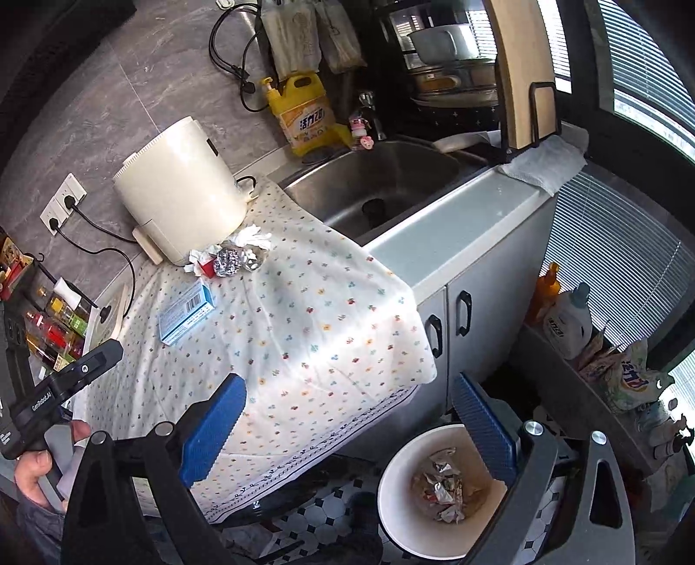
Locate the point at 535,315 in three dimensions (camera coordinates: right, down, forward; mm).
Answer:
(577, 54, 671)

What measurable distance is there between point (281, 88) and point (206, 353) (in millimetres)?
605

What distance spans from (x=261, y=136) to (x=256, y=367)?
1.988 ft

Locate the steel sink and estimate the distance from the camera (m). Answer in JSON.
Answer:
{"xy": [382, 191], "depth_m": 0.619}

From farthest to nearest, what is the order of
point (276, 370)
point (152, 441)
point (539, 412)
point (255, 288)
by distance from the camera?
point (539, 412), point (255, 288), point (276, 370), point (152, 441)

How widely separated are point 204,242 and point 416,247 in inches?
15.31

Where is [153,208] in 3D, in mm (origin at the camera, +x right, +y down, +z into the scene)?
(-347, -159, 366)

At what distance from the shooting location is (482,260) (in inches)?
13.21

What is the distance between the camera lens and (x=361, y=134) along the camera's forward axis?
443 millimetres

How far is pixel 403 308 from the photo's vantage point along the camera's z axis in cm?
27.3

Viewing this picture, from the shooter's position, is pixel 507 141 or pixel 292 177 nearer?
pixel 507 141

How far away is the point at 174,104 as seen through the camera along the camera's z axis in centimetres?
41.6

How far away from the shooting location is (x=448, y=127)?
1.372ft

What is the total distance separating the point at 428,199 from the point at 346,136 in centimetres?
33.4

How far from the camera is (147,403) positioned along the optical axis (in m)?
0.294

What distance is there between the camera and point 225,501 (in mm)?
373

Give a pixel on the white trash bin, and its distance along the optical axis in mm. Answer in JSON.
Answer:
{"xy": [393, 478], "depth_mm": 376}

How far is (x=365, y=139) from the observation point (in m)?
0.439

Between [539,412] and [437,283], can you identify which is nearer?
[437,283]
